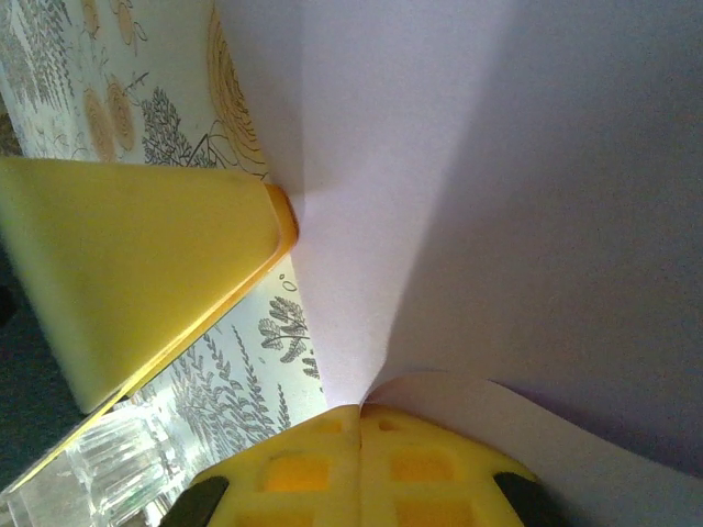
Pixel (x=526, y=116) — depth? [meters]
~0.053 meters
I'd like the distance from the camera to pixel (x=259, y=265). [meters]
~0.072 meters
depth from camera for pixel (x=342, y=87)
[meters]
~0.075 meters
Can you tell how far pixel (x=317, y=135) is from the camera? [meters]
~0.084 meters
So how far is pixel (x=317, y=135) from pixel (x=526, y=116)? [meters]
~0.043 meters
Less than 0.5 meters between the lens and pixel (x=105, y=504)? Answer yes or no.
yes
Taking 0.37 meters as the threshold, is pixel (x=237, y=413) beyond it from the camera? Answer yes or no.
no
